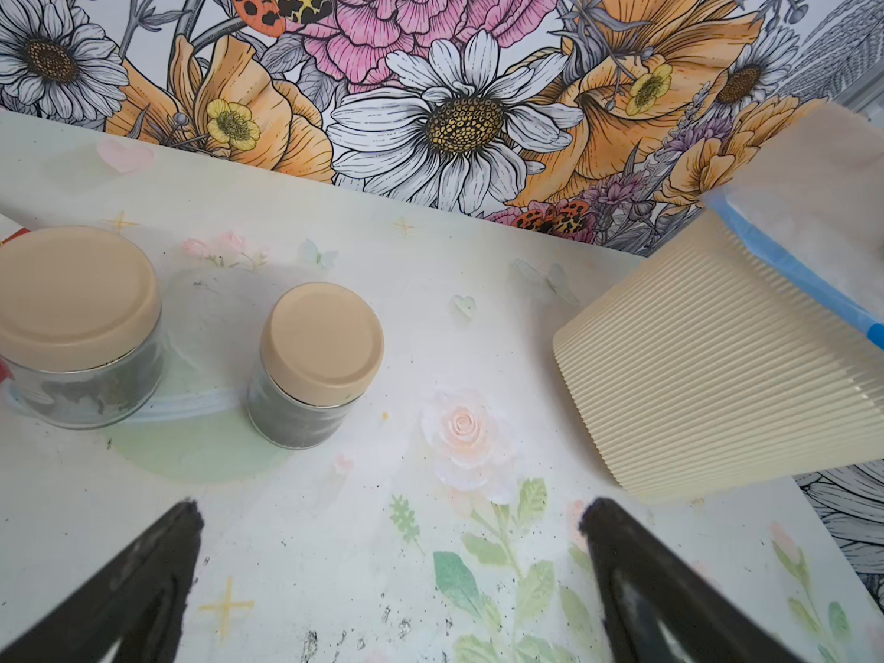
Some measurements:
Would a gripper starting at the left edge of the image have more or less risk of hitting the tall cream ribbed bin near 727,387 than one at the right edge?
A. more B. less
B
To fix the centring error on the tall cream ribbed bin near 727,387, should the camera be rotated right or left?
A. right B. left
A
